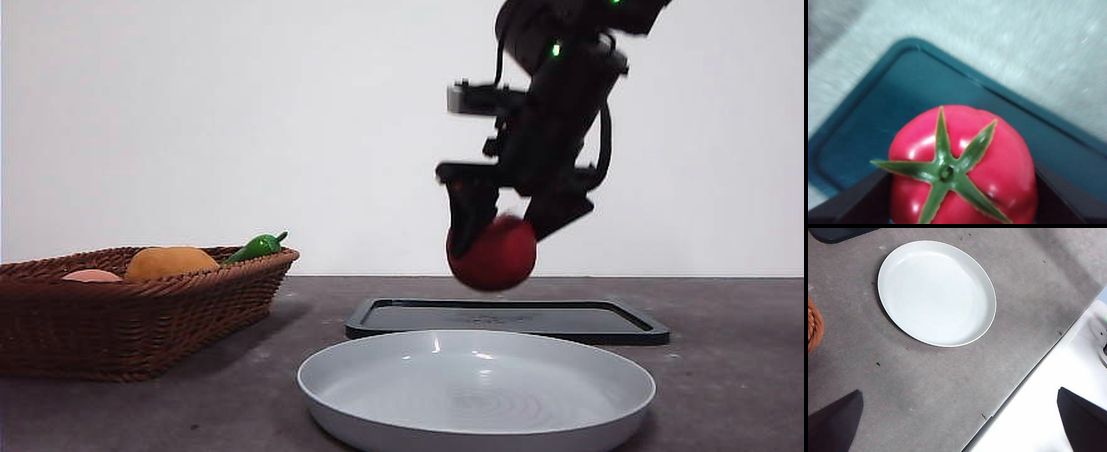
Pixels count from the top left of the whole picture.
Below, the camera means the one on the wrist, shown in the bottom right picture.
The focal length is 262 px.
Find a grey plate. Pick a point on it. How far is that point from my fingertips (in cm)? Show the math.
Where the fingertips would meet: at (963, 395), depth ≈ 12.3 cm
Grey plate: at (936, 291), depth ≈ 41.6 cm
Ahead = object depth - fingertip depth = 41.6 - 12.3 = 29.3 cm
Right of the fingertips ≈ -4.0 cm
Down from the fingertips ≈ -9.5 cm
Total distance = √(ahead² + right² + down²) = √(29.3² + (-4.0)² + (-9.5)²) = 31.1 cm
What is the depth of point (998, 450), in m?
0.35
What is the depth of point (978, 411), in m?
0.37
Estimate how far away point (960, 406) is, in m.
0.36
